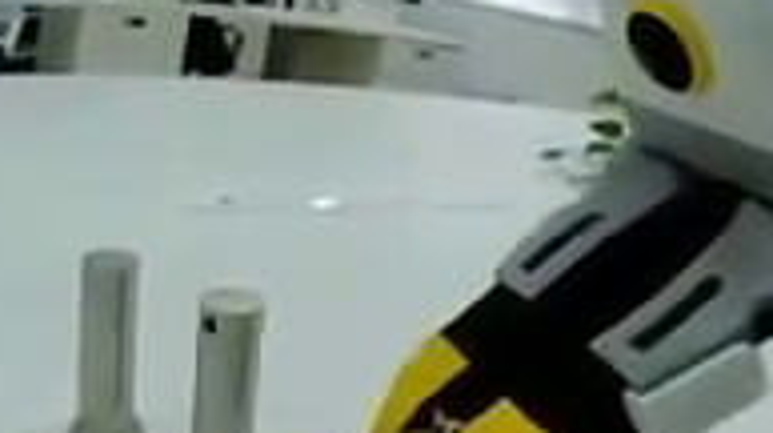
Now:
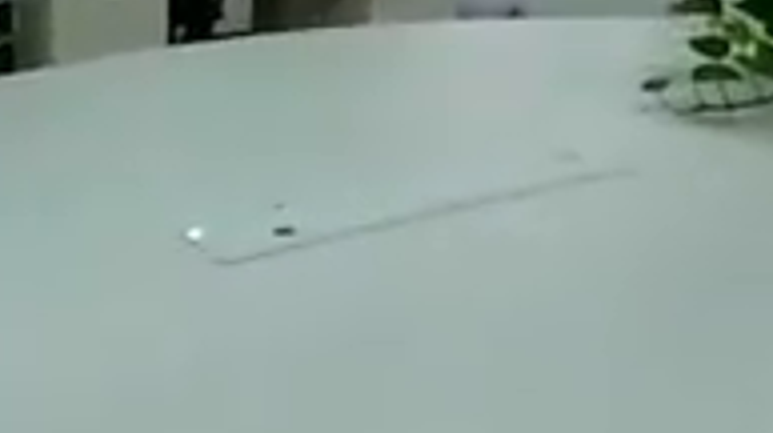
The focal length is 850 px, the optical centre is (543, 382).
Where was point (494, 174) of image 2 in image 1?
[396, 192]
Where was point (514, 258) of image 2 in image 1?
[384, 236]
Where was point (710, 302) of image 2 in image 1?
hidden
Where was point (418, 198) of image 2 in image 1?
[332, 196]
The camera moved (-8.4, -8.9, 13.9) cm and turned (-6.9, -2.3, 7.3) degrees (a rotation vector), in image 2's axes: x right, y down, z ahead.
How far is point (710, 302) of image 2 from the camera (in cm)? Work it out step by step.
Match in image 1: hidden, so can't triangulate
Depth ≈ 37.1 cm
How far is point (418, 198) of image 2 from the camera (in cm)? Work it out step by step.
Match in image 1: (332, 196)
Lens distortion: too large to triangulate
Depth ≈ 44.2 cm
